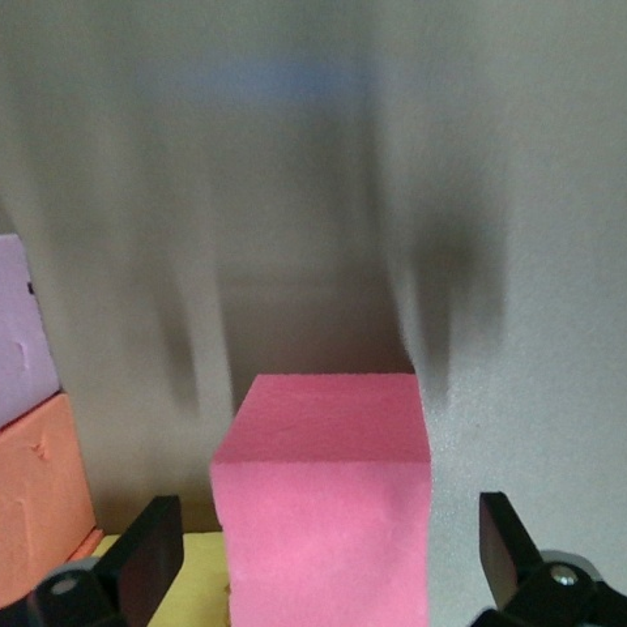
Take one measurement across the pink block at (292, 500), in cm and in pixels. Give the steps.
True span: about 5.6 cm
Endpoints: (214, 500), (430, 500)
Apparent span = 430 - 214 = 216 px
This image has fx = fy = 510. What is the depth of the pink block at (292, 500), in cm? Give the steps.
Depth = focal length * true span / apparent span = 510 * 5.6 / 216 = 13.2 cm
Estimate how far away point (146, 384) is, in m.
0.19
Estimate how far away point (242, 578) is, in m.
0.14
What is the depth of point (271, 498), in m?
0.13
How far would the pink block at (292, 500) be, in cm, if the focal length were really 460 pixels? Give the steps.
Depth = focal length * true span / apparent span = 460 * 5.6 / 216 = 11.9 cm
